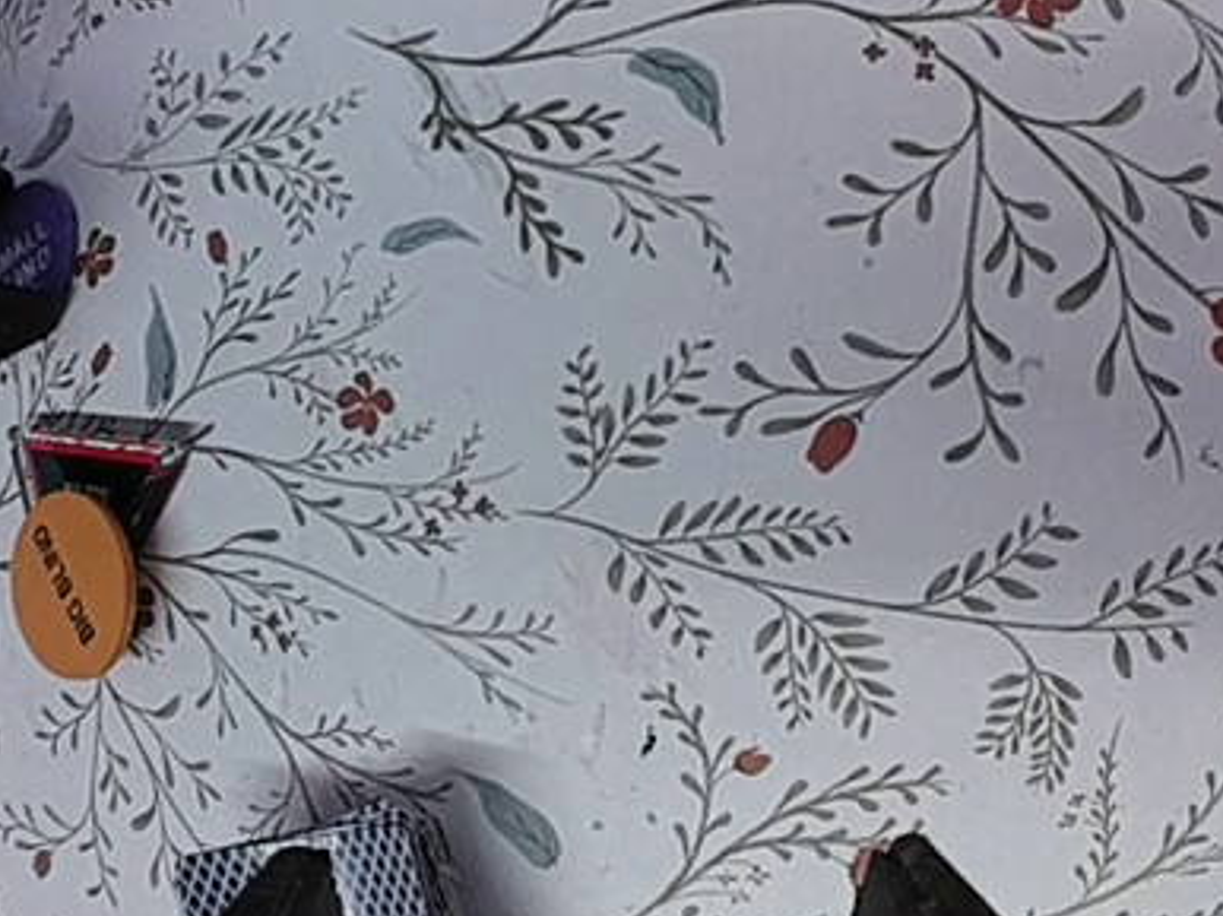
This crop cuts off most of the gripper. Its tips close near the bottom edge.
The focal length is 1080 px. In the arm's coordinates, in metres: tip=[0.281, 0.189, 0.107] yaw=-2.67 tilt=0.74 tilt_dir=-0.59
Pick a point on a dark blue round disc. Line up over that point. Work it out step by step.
Dark blue round disc: at (33, 239)
Spot straight below the gripper: (822, 725)
Offset right in the image ≈ -0.216 m
Offset up in the image ≈ 0.120 m
Image right, in the arm's axes = (cos(yaw), sin(yaw)) = (cos(-2.67), sin(-2.67)) = (-0.891, -0.454)
Image up, in the arm's axes = (-sin(yaw), cos(yaw)) = (0.454, -0.891)
Move = offset right × image right + offset up × image up = -0.216 × (-0.891, -0.454) + 0.120 × (0.454, -0.891) = (0.247, -0.009) m
Target = tip + move = (0.281, 0.189) + (0.247, -0.009) = (0.528, 0.180) m
Length of the move = √(0.247² + (-0.009)²) = 0.247 m
Already lined up (within 0.02 m)? 0.247 ≥ 0.02, so no
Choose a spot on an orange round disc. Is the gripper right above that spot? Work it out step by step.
Orange round disc: at (68, 568)
Spot straight below the gripper: (822, 725)
Offset right in the image ≈ -0.187 m
Offset up in the image ≈ 0.027 m
Image right, in the arm's axes = (cos(yaw), sin(yaw)) = (cos(-2.67), sin(-2.67)) = (-0.891, -0.454)
Image up, in the arm's axes = (-sin(yaw), cos(yaw)) = (0.454, -0.891)
Move = offset right × image right + offset up × image up = -0.187 × (-0.891, -0.454) + 0.027 × (0.454, -0.891) = (0.179, 0.061) m
Target = tip + move = (0.281, 0.189) + (0.179, 0.061) = (0.460, 0.250) m
Length of the move = √(0.179² + 0.061²) = 0.189 m
Lined up (within 0.02 m)? 0.189 ≥ 0.02, so no
